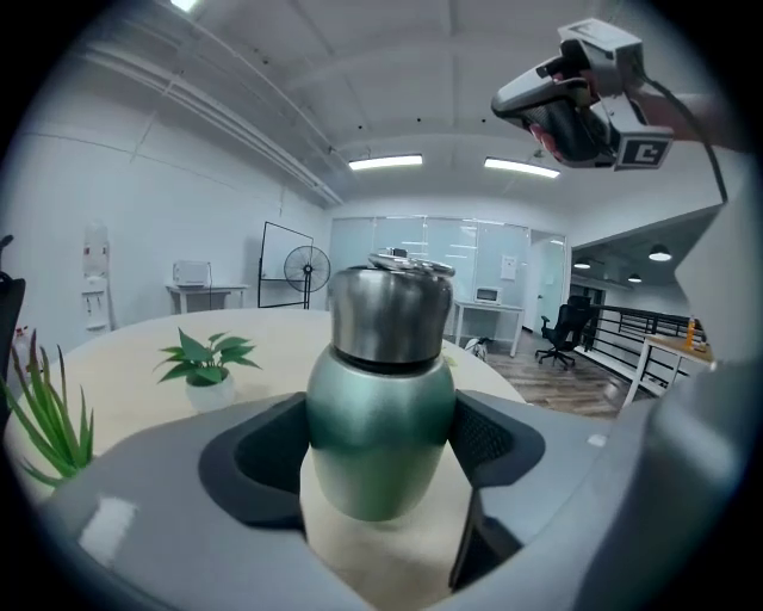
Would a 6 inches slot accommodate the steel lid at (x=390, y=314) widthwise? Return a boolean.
true
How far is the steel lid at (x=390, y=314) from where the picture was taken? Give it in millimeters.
Somewhere near 88 millimeters.
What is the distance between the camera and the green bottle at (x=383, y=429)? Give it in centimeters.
It's 9 centimeters away.
